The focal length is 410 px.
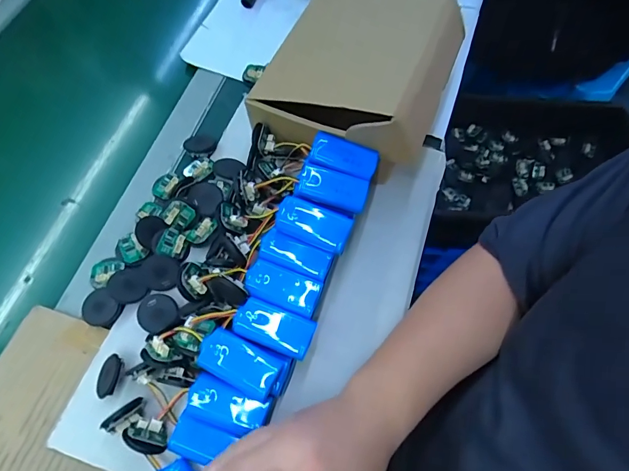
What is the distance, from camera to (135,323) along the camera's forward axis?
403 mm

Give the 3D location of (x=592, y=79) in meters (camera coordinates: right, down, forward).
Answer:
(0.621, -0.351, 0.917)

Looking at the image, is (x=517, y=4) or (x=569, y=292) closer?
(x=569, y=292)

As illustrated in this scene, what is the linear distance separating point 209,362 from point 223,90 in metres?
0.371

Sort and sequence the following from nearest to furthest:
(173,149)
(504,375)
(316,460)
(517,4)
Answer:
(316,460)
(504,375)
(173,149)
(517,4)

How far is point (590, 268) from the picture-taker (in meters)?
0.263

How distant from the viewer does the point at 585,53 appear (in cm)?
83.7

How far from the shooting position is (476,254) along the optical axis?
38.9 cm

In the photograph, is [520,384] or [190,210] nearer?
[520,384]

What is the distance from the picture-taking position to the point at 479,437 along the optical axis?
0.341 metres

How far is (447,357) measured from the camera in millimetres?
336

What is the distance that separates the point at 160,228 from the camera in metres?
0.441

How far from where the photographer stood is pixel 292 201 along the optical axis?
15.34 inches

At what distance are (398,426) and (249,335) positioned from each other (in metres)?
0.143

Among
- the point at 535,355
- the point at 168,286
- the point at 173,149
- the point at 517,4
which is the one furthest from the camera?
the point at 517,4

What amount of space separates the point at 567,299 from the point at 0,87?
91.8 centimetres

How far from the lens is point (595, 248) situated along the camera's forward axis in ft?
0.865

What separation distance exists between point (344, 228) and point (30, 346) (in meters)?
0.324

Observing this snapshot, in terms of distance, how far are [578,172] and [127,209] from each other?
2.639 feet

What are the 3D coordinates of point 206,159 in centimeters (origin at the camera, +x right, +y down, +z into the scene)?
(-12.8, -9.0, 48.8)

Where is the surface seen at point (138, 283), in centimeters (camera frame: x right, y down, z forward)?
(-17.7, 4.8, 41.3)

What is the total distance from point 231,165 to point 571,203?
1.132 ft

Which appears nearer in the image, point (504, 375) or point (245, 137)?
point (504, 375)
